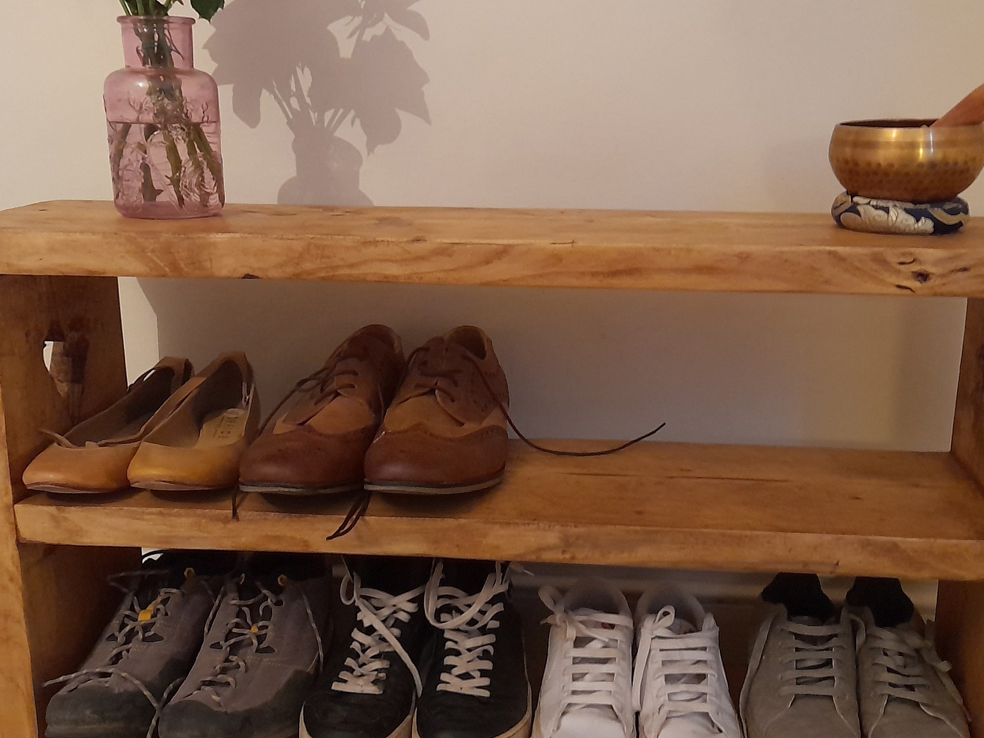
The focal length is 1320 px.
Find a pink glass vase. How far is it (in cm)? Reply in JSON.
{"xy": [164, 124], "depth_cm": 118.8}
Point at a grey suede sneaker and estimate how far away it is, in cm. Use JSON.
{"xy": [252, 662], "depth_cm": 121.3}
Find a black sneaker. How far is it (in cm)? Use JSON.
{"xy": [471, 676], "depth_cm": 120.1}
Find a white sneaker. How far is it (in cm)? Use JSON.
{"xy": [684, 701], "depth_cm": 118.0}
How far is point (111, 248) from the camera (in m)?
1.104
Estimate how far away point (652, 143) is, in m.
1.368
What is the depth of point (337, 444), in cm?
115.7
